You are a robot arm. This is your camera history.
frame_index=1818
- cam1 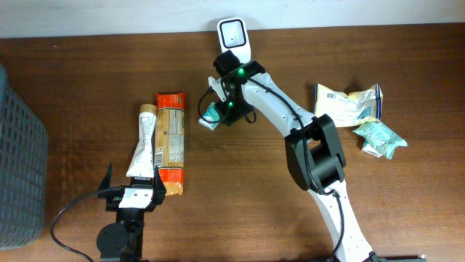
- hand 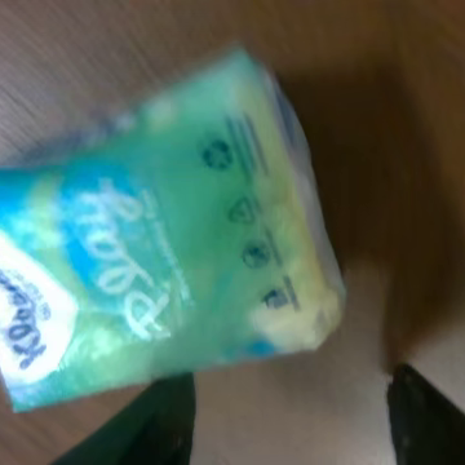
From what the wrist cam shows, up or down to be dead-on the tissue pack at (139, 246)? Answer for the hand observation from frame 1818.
up
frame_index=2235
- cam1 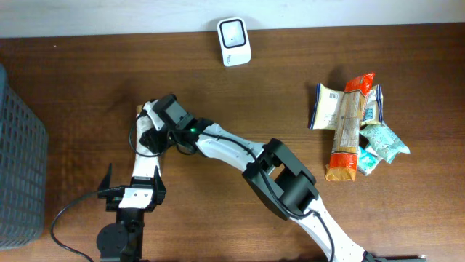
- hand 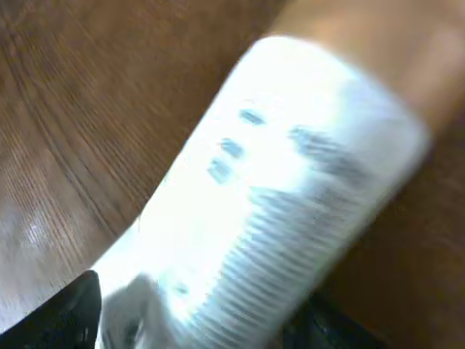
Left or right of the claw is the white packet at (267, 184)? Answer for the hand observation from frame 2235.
right
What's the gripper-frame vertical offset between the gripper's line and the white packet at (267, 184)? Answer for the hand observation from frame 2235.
up: 4.2 cm
